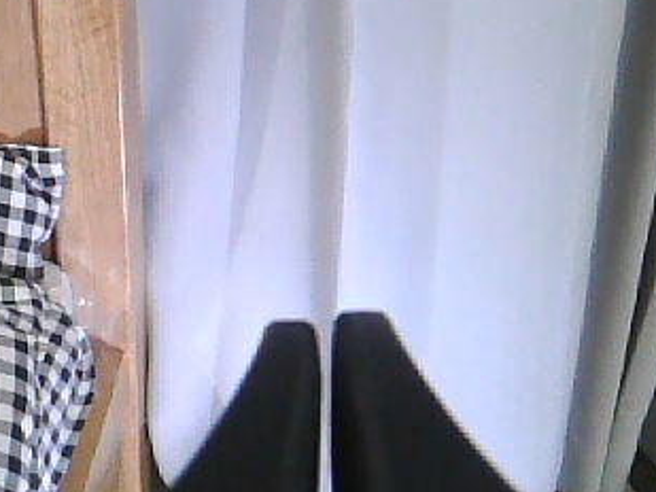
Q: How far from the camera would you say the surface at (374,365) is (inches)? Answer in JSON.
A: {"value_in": 4.2}
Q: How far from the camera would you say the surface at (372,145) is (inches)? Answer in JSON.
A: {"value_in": 34.0}
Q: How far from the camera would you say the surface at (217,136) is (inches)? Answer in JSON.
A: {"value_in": 36.0}
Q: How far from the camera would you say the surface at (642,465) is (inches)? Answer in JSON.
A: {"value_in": 54.1}
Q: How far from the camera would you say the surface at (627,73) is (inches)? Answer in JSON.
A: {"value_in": 38.3}
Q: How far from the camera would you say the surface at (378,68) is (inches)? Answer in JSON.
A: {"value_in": 32.7}
